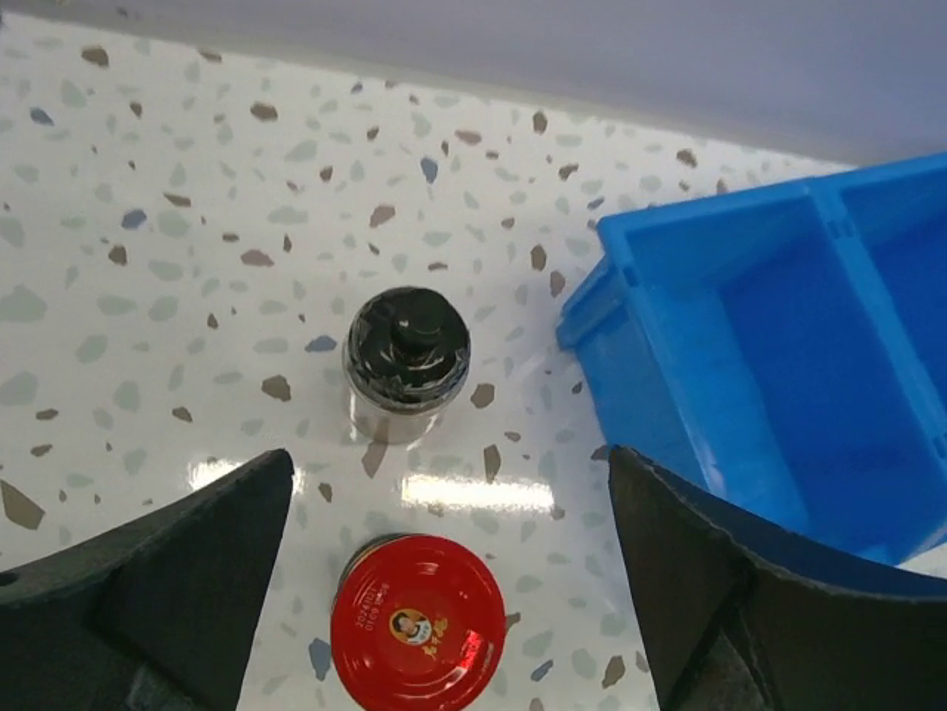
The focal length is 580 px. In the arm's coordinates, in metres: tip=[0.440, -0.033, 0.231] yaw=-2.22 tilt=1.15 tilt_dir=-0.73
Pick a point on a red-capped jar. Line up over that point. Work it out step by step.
Red-capped jar: pixel (419, 618)
Spot straight below the gripper: (396, 505)
Offset right in the picture ≈ 0.002 m
Offset up in the picture ≈ -0.049 m
Picture right, in the arm's axes = (cos(yaw), sin(yaw)) = (cos(-2.22), sin(-2.22)) = (-0.605, -0.797)
Picture up, in the arm's axes = (-sin(yaw), cos(yaw)) = (0.797, -0.605)
Move = offset right · picture right + offset up · picture up = 0.002 · (-0.605, -0.797) + (-0.049) · (0.797, -0.605) = (-0.040, 0.028) m
New position = tip + move = (0.440, -0.033) + (-0.040, 0.028) = (0.400, -0.005) m
Distance to move = √((-0.040)² + 0.028²) = 0.049 m
Lined up to begin with (within 0.02 m)? 0.049 ≥ 0.02, so no
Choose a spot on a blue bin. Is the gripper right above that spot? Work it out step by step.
Blue bin: pixel (755, 332)
Spot straight below the gripper: (396, 505)
Offset right in the picture ≈ 0.247 m
Offset up in the picture ≈ 0.121 m
Picture right, in the arm's axes = (cos(yaw), sin(yaw)) = (cos(-2.22), sin(-2.22)) = (-0.605, -0.797)
Picture up, in the arm's axes = (-sin(yaw), cos(yaw)) = (0.797, -0.605)
Move = offset right · picture right + offset up · picture up = 0.247 · (-0.605, -0.797) + 0.121 · (0.797, -0.605) = (-0.053, -0.270) m
New position = tip + move = (0.440, -0.033) + (-0.053, -0.270) = (0.387, -0.303) m
Distance to move = √((-0.053)² + (-0.270)²) = 0.275 m
Lined up (within 0.02 m)? 0.275 ≥ 0.02, so no
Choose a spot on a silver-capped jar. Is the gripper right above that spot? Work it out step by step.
Silver-capped jar: pixel (406, 348)
Spot straight below the gripper: (396, 505)
Offset right in the picture ≈ -0.006 m
Offset up in the picture ≈ 0.059 m
Picture right, in the arm's axes = (cos(yaw), sin(yaw)) = (cos(-2.22), sin(-2.22)) = (-0.605, -0.797)
Picture up, in the arm's axes = (-sin(yaw), cos(yaw)) = (0.797, -0.605)
Move = offset right · picture right + offset up · picture up = -0.006 · (-0.605, -0.797) + 0.059 · (0.797, -0.605) = (0.051, -0.031) m
New position = tip + move = (0.440, -0.033) + (0.051, -0.031) = (0.491, -0.064) m
Distance to move = √(0.051² + (-0.031)²) = 0.060 m
Lined up (within 0.02 m)? 0.060 ≥ 0.02, so no
